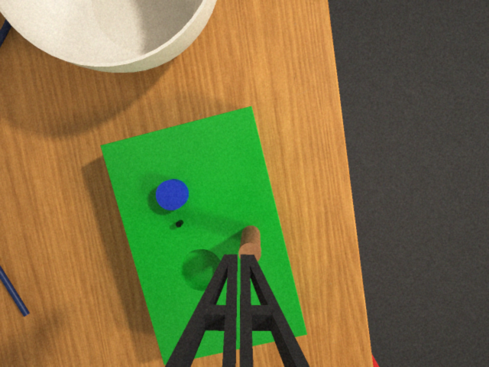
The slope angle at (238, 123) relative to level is 0°.
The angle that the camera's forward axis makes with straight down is 6°.
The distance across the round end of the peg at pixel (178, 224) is 0.5 centimeters.
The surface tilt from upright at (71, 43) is 23°.
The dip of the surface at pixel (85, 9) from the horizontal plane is 52°.
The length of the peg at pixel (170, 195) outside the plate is 1.0 centimeters.
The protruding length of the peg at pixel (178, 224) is 0.7 centimeters.
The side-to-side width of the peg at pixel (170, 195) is 2.4 centimeters.
